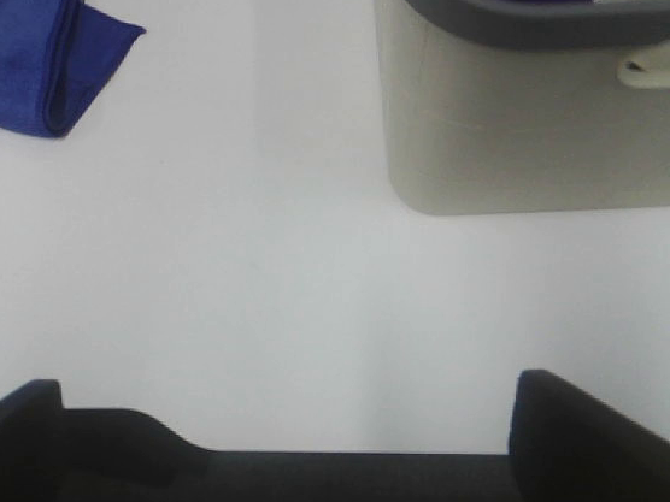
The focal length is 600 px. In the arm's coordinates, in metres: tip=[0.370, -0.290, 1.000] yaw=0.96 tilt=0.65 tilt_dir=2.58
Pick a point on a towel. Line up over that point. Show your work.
Towel: pixel (21, 63)
Where the gripper would land: (290, 431)
Error right in the picture ≈ -0.185 m
Error up in the picture ≈ 0.247 m
Picture right, in the arm's axes = (cos(yaw), sin(yaw)) = (cos(0.96), sin(0.96)) = (0.574, 0.819)
Picture up, in the arm's axes = (-sin(yaw), cos(yaw)) = (-0.819, 0.574)
Move = error right · picture right + error up · picture up = -0.185 · (0.574, 0.819) + 0.247 · (-0.819, 0.574) = (-0.308, -0.010) m
Goal = tip + move = (0.370, -0.290) + (-0.308, -0.010) = (0.062, -0.300) m
Distance to move = √((-0.308)² + (-0.010)²) = 0.308 m
Lined up to begin with (within 0.02 m)? 0.308 ≥ 0.02, so no
